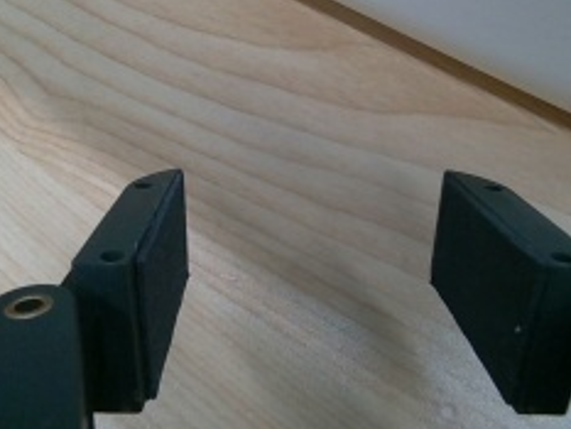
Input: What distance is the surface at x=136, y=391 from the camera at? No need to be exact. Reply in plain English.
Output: Along the camera's viewing axis, the surface at x=136, y=391 is 0.08 meters out.
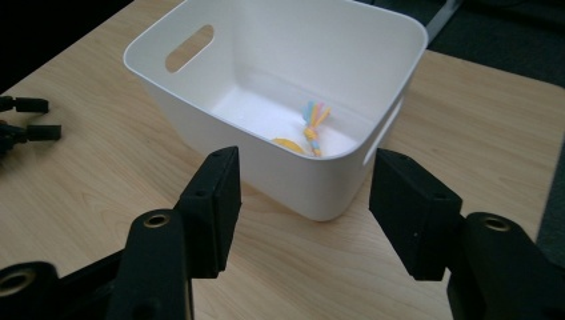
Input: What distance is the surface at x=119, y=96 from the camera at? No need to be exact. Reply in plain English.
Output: Along the camera's viewing axis, the surface at x=119, y=96 is 0.47 meters out.
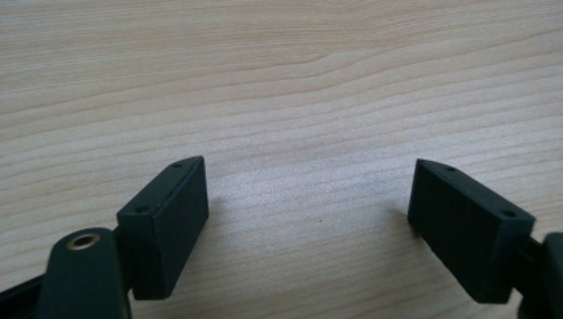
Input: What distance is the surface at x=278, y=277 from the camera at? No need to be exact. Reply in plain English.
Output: Along the camera's viewing axis, the surface at x=278, y=277 is 0.10 meters out.
